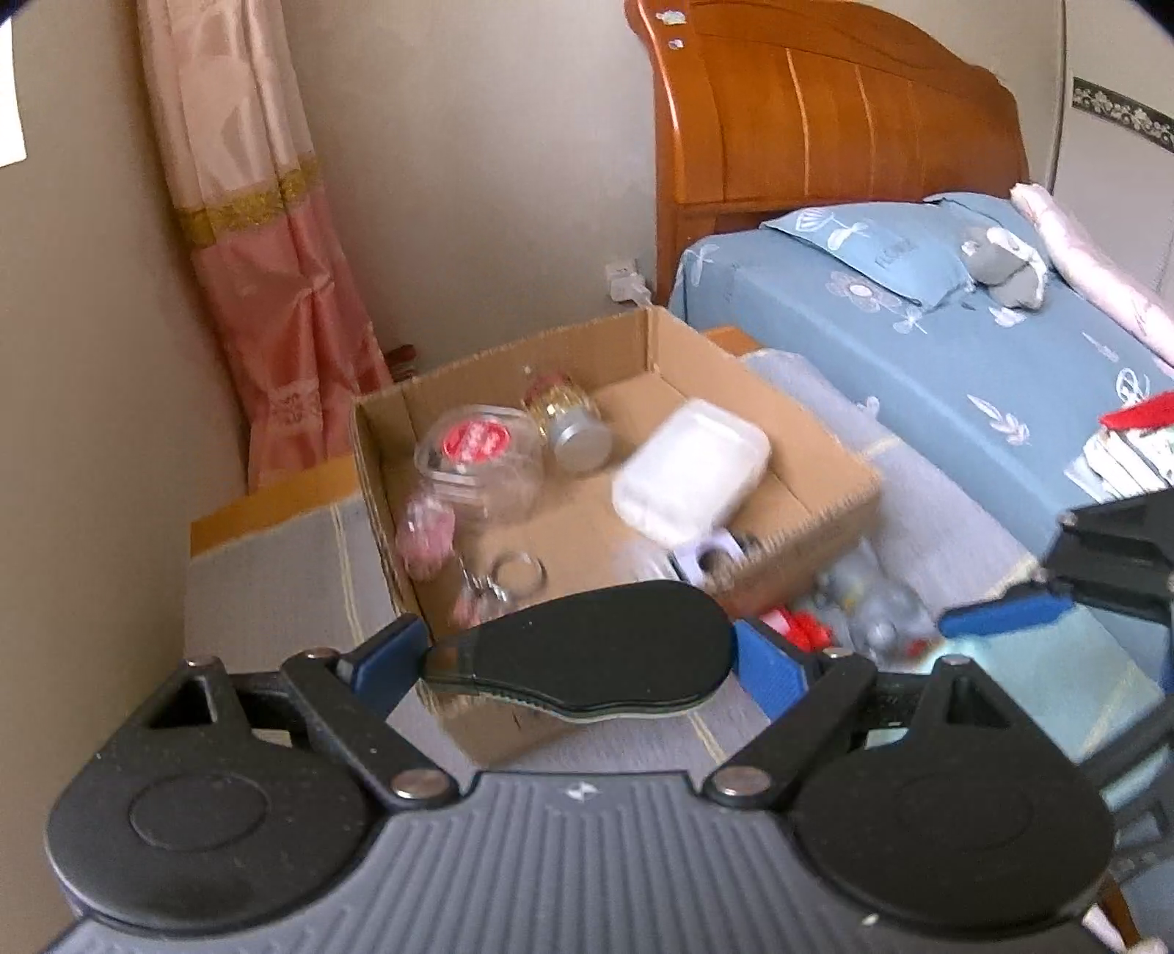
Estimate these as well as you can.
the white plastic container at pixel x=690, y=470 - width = 6.5 centimetres
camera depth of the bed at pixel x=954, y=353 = 70.3 centimetres
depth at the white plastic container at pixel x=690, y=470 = 30.2 centimetres
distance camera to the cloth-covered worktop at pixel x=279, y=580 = 32.9 centimetres
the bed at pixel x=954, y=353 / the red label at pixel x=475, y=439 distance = 77.9 centimetres
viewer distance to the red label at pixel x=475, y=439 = 34.0 centimetres
